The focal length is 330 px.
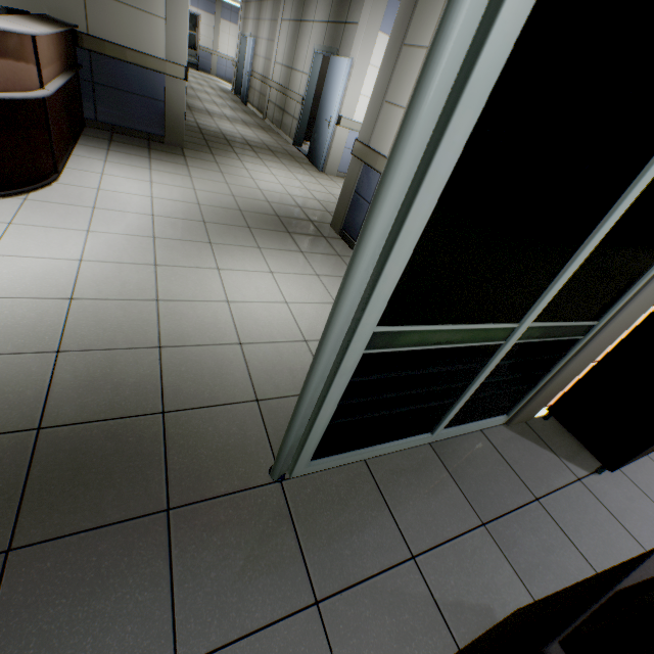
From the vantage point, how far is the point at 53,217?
2820mm

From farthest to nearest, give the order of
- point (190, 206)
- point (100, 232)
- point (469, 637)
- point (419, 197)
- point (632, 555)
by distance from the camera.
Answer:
point (190, 206) → point (100, 232) → point (632, 555) → point (469, 637) → point (419, 197)

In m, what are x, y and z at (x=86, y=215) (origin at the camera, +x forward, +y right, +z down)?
(3.00, -2.21, -1.03)

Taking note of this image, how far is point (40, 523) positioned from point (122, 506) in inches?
10.2

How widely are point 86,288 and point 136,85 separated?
4.45 metres

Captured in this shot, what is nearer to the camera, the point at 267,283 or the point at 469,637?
the point at 469,637

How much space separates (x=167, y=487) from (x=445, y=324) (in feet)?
4.54

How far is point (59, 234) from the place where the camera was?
2.65 metres

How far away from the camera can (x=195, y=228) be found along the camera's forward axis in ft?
11.3

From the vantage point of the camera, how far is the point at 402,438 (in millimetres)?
1939

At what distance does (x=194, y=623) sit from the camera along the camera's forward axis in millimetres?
1133

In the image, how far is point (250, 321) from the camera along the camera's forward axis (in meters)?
2.51

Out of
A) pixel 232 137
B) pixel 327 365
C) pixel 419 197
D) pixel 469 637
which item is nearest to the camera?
pixel 419 197

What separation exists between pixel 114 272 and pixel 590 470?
378cm

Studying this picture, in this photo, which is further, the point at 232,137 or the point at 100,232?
the point at 232,137

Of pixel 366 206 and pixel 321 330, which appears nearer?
pixel 321 330

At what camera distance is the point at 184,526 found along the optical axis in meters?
1.34

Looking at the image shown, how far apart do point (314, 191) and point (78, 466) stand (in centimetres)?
553

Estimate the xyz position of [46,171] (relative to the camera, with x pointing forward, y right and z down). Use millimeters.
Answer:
(3180, -2728, -1515)

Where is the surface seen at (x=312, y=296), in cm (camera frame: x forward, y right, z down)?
(306, -14, -28)

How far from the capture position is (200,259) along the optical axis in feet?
9.83

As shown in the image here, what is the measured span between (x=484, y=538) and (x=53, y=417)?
2.21 m

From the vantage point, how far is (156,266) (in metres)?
2.71
